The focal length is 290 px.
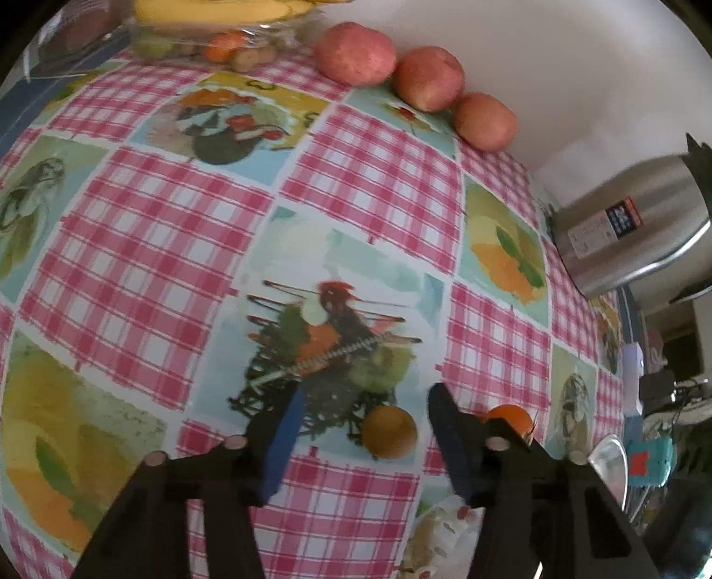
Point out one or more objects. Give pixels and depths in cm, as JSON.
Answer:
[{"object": "small matte brown round fruit", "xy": [389, 433], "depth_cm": 11.3}]

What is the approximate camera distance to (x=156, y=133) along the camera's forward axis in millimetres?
135

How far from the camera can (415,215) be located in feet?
0.618

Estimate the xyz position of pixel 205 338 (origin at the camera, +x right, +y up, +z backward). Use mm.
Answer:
(-68, -21, -115)

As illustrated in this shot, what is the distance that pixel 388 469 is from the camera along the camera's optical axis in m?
0.124

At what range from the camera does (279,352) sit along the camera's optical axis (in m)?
0.127

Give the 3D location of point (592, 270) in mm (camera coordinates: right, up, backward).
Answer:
(272, 28, -248)

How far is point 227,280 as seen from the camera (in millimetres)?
129

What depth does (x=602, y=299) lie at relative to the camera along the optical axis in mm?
307

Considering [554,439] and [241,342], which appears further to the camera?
[554,439]

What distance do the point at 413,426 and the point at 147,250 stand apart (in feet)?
0.510

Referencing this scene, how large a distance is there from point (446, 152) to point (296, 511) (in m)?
0.291

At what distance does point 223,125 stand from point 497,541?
0.235 m

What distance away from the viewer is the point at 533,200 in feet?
0.965

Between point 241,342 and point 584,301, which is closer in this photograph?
point 241,342

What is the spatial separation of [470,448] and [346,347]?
0.268 feet

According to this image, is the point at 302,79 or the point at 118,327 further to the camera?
the point at 302,79

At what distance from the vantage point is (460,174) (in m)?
0.232
